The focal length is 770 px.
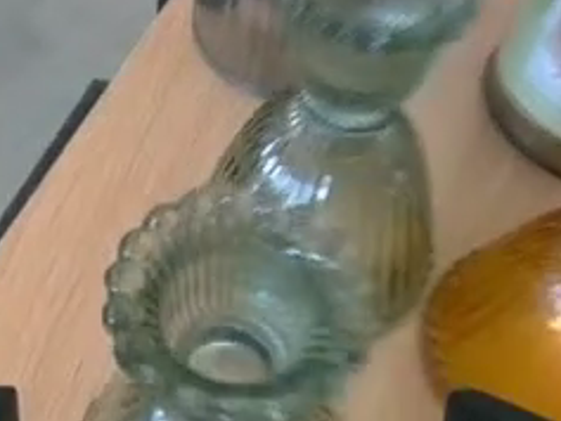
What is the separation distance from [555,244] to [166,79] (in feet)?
0.440

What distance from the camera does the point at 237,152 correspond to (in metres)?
0.195

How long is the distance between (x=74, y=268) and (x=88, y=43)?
155.3 cm

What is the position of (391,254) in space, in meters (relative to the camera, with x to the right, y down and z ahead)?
(0.027, 0.012, 0.200)

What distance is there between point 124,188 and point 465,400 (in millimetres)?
149

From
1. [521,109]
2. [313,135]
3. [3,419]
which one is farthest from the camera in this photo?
[521,109]

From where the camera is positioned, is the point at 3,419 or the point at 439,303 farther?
the point at 439,303

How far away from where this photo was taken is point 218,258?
0.147 m

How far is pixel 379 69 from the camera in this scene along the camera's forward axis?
15.3cm

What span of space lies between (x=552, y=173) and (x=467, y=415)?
0.163 meters

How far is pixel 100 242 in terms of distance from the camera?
220 mm

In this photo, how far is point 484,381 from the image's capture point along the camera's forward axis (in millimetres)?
191

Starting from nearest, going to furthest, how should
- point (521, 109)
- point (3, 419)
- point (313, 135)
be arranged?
point (3, 419) → point (313, 135) → point (521, 109)

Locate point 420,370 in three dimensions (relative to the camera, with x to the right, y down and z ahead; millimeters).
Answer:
(37, 44, 213)

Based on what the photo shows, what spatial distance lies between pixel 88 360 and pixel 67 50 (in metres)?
1.566

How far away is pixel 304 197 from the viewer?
0.597 ft

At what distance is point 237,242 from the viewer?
14.7cm

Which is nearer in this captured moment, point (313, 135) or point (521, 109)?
point (313, 135)

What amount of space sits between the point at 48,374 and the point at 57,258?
35 mm

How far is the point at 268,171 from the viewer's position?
0.602ft

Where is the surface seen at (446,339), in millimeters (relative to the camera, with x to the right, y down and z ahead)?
(41, 33, 200)

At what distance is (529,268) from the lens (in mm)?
183
